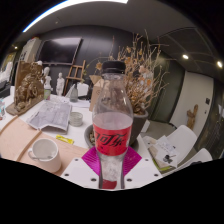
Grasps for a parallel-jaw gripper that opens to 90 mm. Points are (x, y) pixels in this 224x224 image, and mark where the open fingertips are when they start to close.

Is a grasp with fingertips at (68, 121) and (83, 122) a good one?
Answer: Yes

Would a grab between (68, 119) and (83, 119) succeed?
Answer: Yes

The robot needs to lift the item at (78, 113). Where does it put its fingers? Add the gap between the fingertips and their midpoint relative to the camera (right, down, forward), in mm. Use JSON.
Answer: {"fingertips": [[68, 118], [83, 120]], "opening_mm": 90, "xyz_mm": [-213, 45, 475]}

